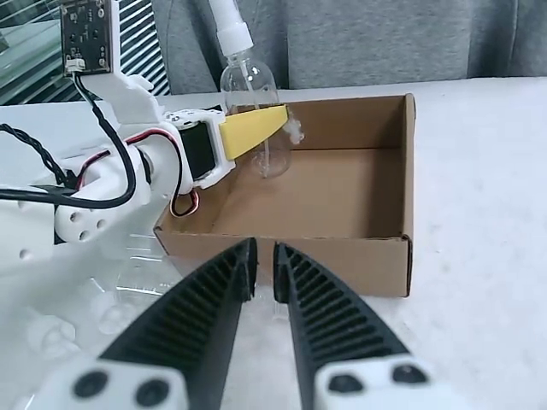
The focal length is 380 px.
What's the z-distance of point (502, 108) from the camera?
404 millimetres
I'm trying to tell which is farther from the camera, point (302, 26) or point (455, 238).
Point (302, 26)
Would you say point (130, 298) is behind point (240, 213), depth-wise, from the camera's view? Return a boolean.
False
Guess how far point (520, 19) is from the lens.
431 millimetres
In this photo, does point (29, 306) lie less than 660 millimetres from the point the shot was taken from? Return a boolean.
True
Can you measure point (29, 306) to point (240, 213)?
174 millimetres
